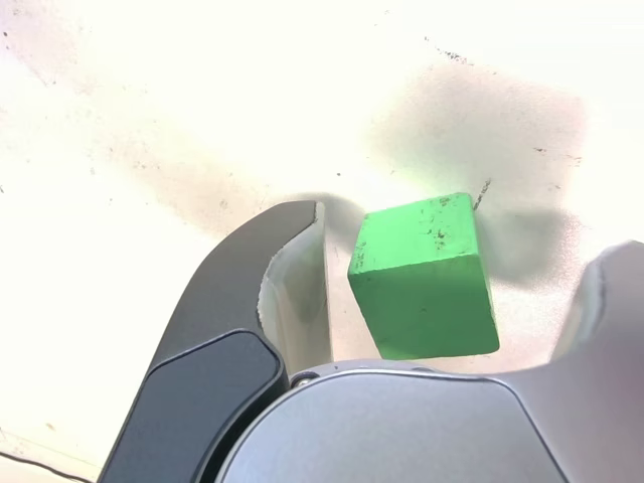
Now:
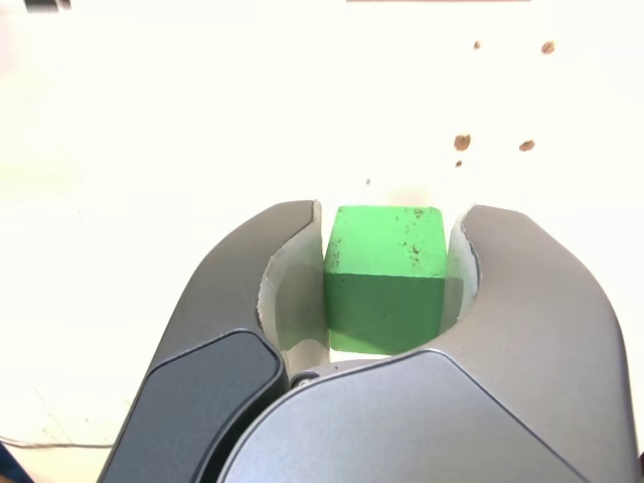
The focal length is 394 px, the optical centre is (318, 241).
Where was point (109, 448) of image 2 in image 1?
[22, 461]
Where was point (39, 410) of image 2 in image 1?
out of view
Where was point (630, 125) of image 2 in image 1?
out of view
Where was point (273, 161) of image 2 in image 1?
[322, 187]
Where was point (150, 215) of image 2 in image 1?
[107, 217]
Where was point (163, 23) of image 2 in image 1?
out of view
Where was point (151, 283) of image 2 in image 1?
[97, 305]
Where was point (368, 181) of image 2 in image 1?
hidden
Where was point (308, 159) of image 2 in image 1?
[384, 199]
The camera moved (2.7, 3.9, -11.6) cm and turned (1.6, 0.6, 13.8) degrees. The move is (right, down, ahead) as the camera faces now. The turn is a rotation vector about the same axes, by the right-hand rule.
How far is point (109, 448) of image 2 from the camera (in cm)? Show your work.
Match in image 1: (22, 461)
Lens distortion: small
Corrected for the turn = (22, 461) rotated by (-1.6, -0.6, -13.8) degrees = (74, 544)
Parallax in y = 544 - 448 = 96 px
Pixels from centre = 544 - 241 = 303 px
Depth = (focal length × move down - pixels from centre × move ahead) / parallax = (394 × 3.9 - 303 × (-11.6)) / 96 = (1536.6 - (-3514.8)) / 96 = 5051.4 / 96 = 52.6 cm
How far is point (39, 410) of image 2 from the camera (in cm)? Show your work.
Match in image 1: out of view, so can't triangulate
Estimated depth ≈ 49.2 cm
